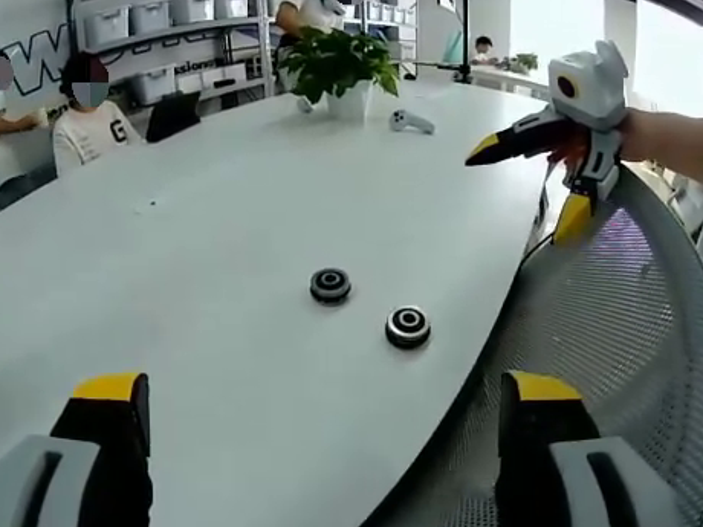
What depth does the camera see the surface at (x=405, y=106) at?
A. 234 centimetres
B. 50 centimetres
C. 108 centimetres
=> C. 108 centimetres
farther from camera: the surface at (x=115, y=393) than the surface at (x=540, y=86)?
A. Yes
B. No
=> B. No
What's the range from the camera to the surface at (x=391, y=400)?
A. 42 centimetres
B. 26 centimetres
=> B. 26 centimetres
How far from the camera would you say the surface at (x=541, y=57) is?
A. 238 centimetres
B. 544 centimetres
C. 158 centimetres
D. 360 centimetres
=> D. 360 centimetres
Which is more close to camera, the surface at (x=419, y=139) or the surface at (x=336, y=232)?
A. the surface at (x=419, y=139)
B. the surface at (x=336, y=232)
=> B. the surface at (x=336, y=232)
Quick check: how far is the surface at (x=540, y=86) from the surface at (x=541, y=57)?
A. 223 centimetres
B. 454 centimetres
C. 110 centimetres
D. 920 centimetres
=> A. 223 centimetres
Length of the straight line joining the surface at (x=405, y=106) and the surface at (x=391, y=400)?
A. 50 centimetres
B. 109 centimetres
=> B. 109 centimetres
